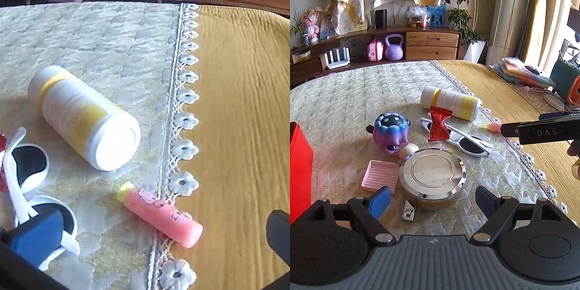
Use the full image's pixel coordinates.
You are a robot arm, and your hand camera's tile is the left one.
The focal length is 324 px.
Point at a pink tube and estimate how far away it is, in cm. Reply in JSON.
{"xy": [162, 215], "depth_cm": 19.0}
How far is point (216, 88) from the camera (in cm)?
31.5
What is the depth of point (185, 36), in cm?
39.6
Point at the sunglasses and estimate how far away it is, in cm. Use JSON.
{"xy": [30, 184], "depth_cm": 21.7}
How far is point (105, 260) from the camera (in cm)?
18.2
